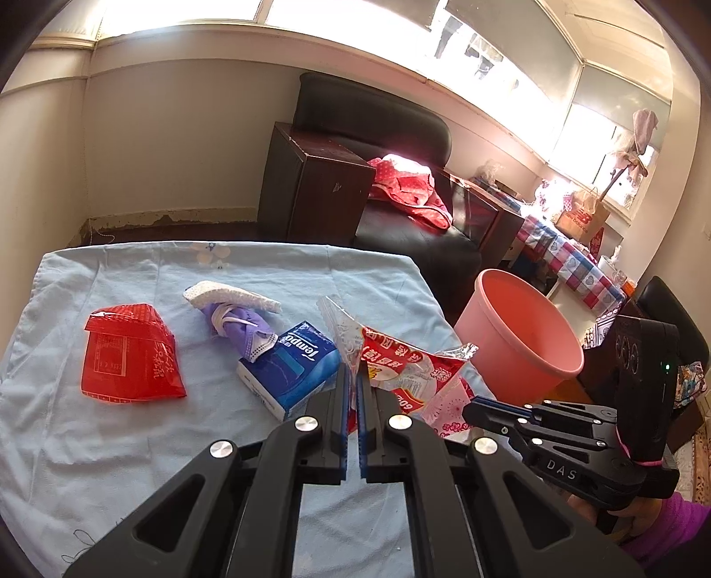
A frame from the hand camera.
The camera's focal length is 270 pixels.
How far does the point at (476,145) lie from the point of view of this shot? 150.2 cm.
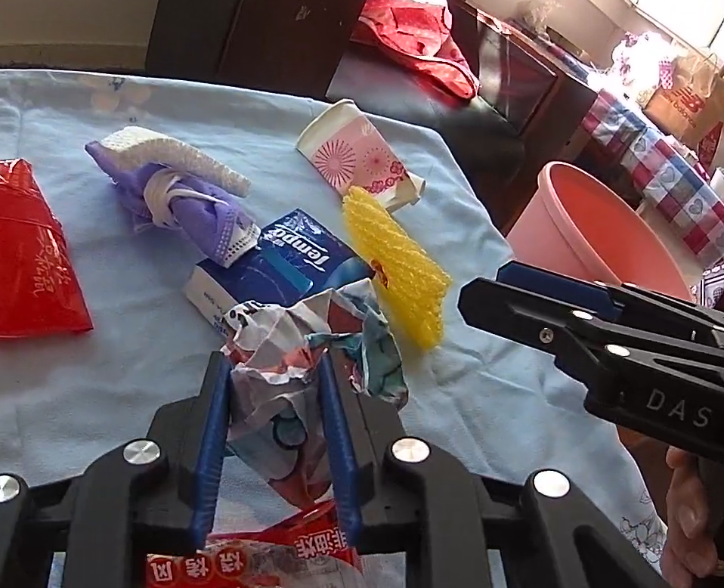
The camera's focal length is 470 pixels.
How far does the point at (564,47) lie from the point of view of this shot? 171.1 cm.
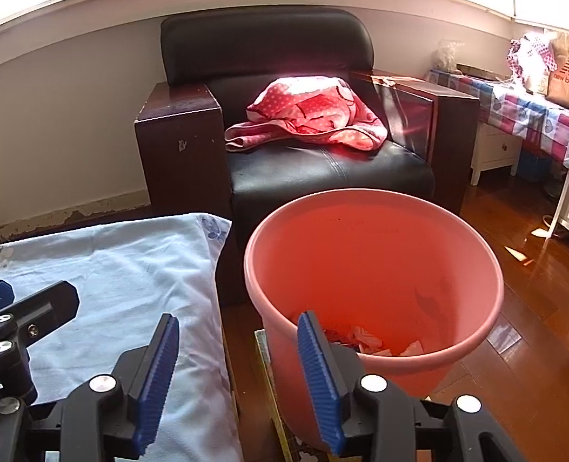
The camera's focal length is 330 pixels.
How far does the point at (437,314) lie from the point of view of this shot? 34.6 cm.
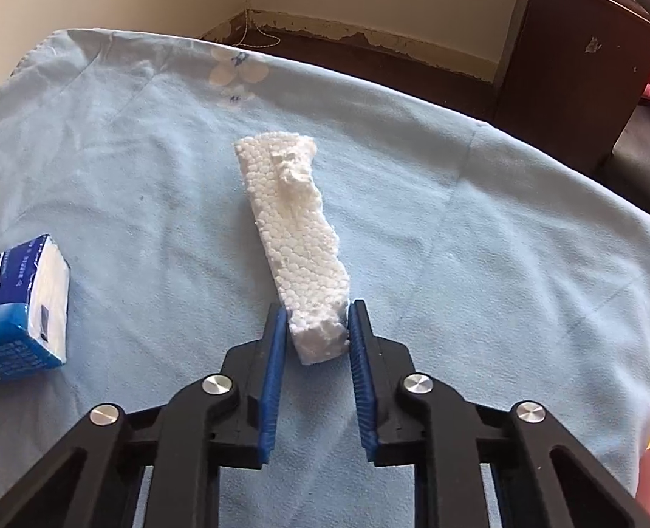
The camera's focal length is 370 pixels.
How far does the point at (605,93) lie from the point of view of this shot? 33.8 cm.
